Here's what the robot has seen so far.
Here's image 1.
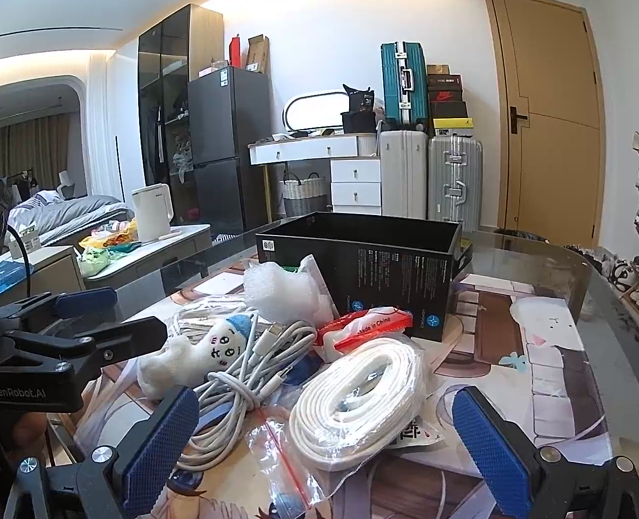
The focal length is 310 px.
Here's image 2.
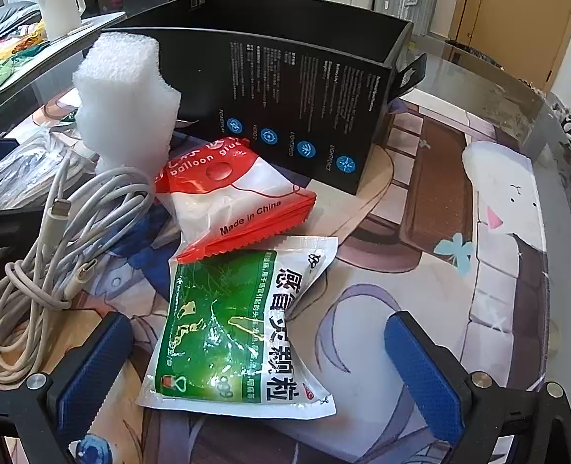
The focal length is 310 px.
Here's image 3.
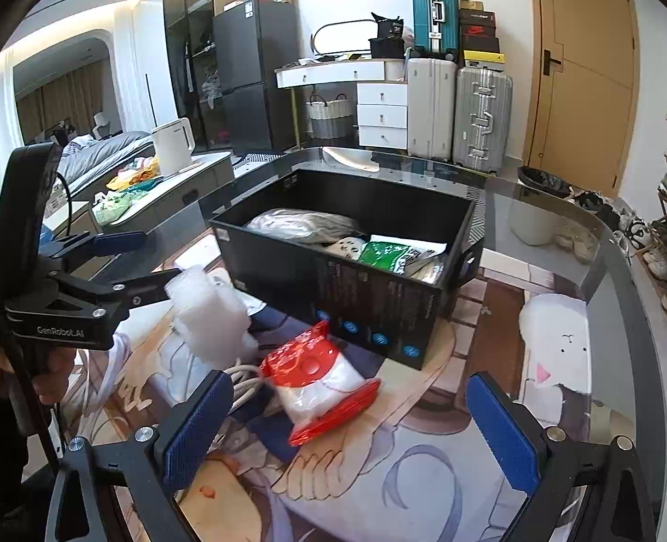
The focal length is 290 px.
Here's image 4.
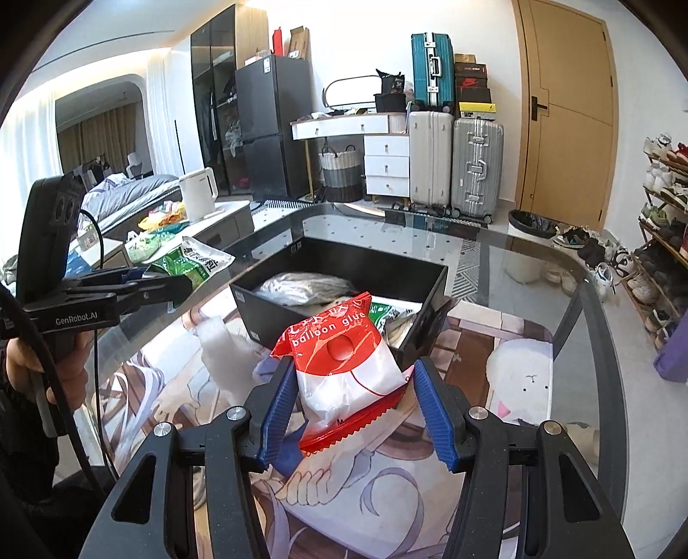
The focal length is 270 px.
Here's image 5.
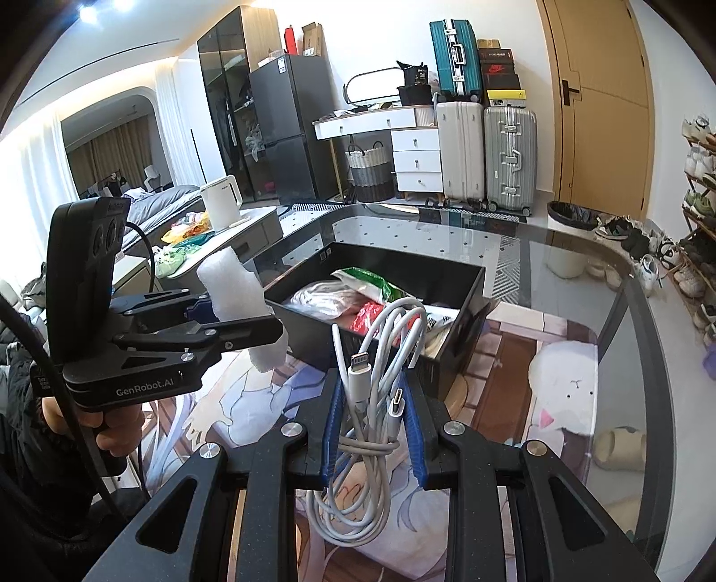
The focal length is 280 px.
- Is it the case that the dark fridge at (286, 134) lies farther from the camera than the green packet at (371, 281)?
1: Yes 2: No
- 1
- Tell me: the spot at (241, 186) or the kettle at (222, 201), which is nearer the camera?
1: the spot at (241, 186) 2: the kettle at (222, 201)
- 2
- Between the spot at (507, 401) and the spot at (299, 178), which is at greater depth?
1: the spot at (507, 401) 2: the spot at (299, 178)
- 2
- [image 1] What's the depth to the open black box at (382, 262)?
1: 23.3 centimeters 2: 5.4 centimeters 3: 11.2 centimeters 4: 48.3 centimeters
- 1
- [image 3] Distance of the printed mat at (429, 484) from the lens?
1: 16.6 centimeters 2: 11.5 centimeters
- 2
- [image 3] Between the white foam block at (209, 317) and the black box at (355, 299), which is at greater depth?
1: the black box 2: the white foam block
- 1
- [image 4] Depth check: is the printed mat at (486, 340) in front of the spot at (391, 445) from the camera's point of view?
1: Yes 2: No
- 2
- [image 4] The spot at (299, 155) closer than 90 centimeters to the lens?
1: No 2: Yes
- 1
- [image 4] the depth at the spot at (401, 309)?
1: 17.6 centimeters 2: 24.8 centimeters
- 2
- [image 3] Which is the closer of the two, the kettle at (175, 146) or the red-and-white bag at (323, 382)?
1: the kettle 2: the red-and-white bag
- 2
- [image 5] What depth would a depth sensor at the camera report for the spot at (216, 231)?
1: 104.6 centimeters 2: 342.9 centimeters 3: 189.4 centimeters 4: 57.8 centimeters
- 1
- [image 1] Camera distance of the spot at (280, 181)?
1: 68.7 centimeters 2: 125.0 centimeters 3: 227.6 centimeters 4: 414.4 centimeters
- 3
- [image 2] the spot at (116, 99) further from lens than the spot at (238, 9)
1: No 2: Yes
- 1
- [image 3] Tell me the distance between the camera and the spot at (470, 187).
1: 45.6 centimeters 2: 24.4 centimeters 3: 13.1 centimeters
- 1
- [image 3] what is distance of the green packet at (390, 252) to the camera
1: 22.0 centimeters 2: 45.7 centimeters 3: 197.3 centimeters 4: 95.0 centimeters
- 1
